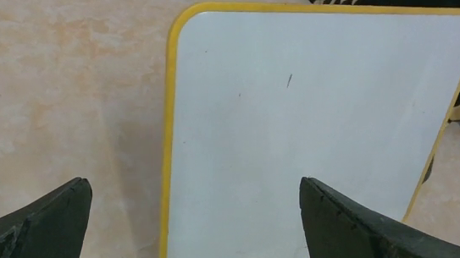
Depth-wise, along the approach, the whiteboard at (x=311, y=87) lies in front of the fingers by 145 millimeters.
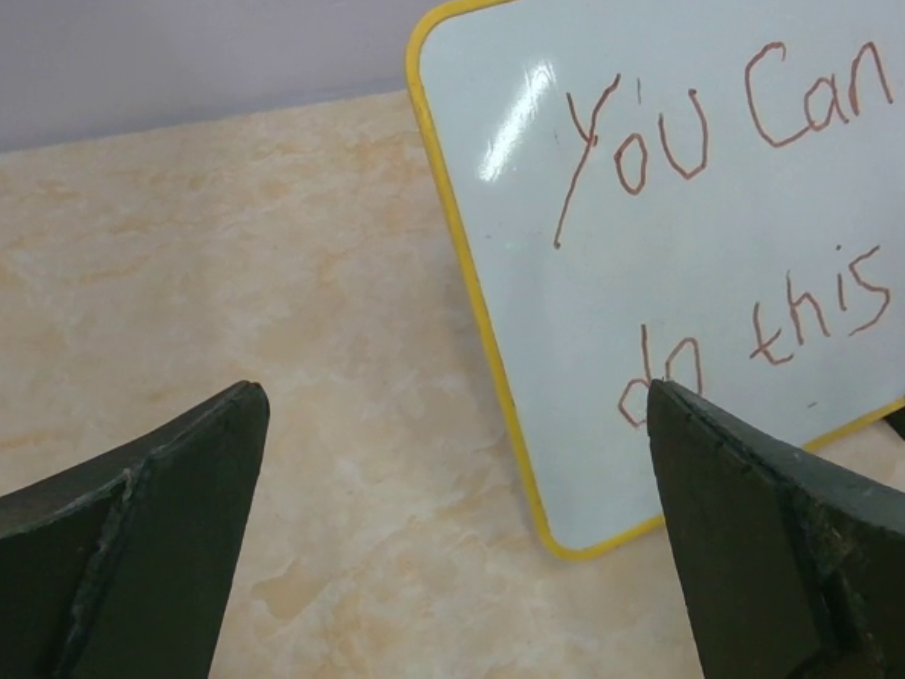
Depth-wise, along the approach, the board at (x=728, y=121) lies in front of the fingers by 195 millimeters.
